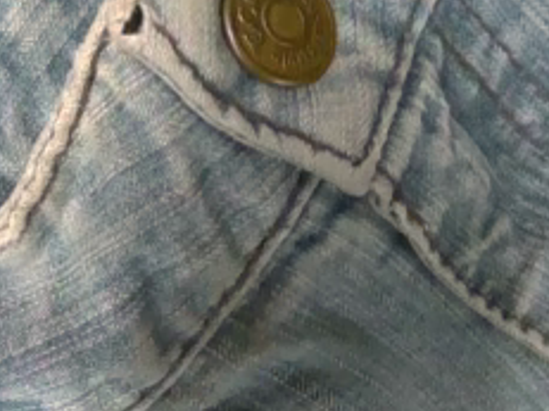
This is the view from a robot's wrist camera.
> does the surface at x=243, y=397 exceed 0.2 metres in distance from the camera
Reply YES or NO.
NO.
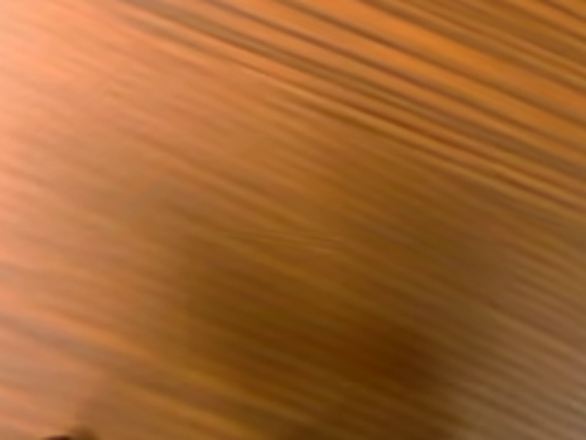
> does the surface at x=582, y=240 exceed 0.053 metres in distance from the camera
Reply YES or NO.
YES.
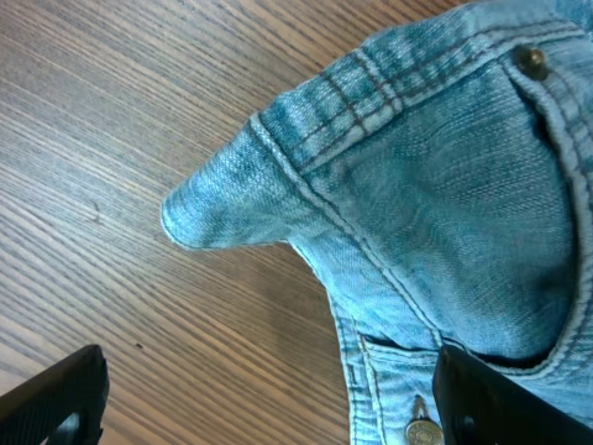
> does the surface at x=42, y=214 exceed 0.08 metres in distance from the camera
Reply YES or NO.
YES.
